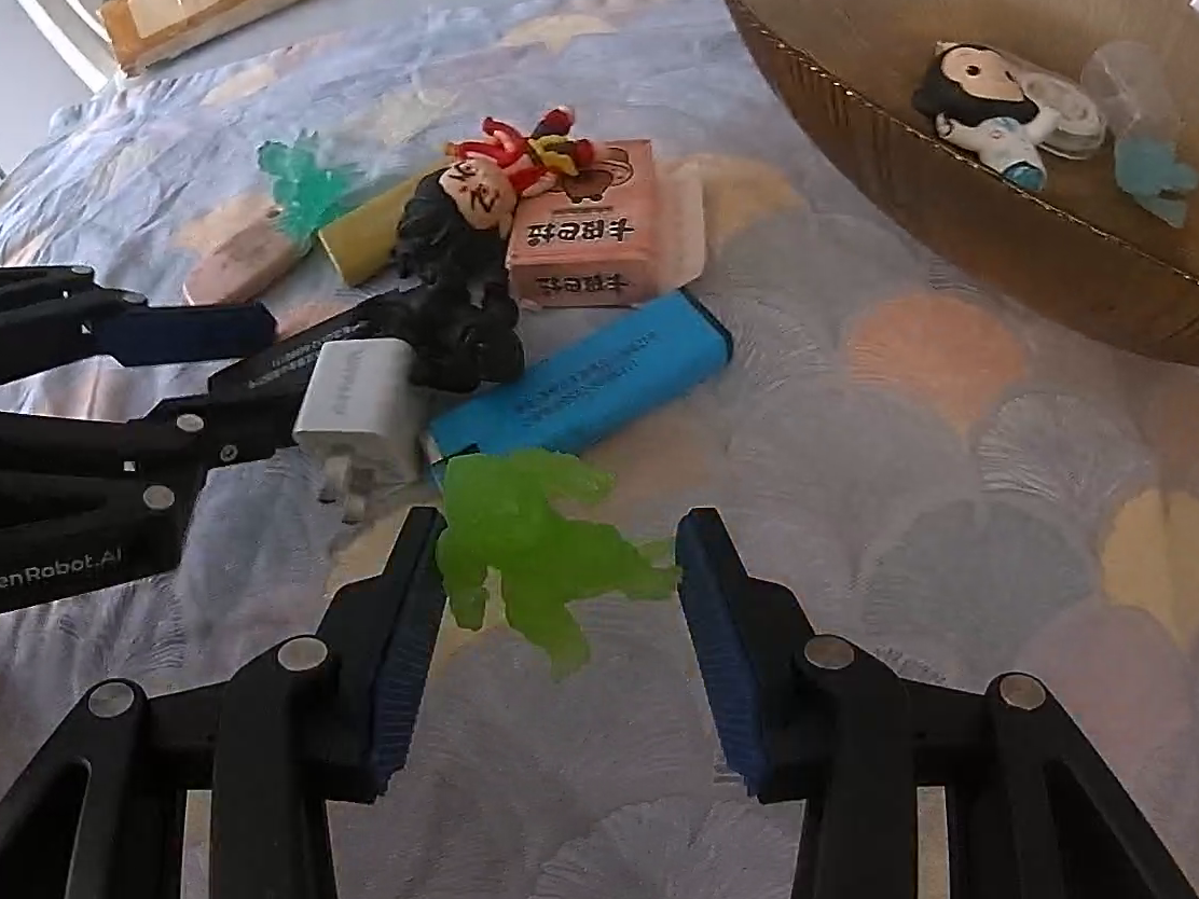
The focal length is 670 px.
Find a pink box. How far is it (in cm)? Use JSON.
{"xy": [581, 246], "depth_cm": 17.9}
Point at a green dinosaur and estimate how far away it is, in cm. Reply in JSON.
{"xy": [497, 503], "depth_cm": 11.2}
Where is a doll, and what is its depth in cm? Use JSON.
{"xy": [970, 95], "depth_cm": 17.7}
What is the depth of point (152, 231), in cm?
26.3
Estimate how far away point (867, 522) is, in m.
0.137
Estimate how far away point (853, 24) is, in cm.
22.9
